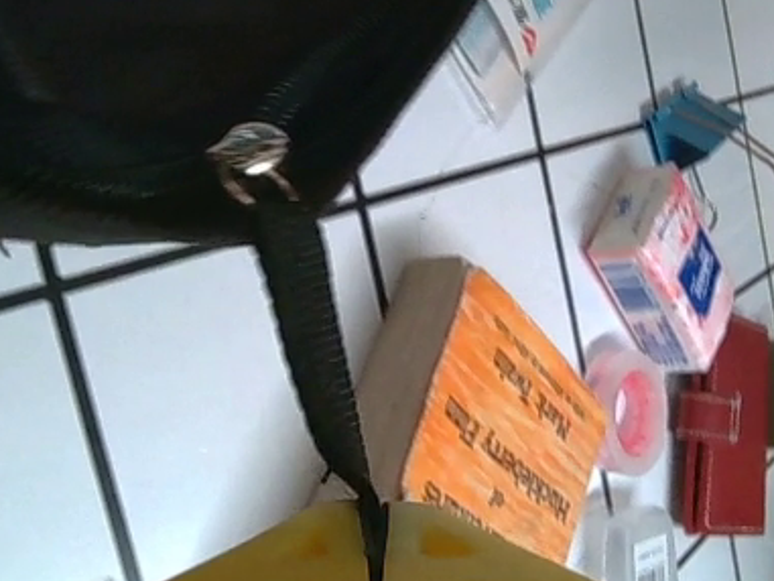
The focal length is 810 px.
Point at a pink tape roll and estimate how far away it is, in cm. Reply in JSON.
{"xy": [626, 380], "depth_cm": 33.5}
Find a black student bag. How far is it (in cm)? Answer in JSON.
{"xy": [51, 1], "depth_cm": 18.3}
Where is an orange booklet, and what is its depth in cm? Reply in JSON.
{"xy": [480, 421], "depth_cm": 24.5}
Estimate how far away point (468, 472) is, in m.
0.241
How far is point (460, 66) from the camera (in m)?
0.286
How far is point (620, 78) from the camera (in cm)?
36.2
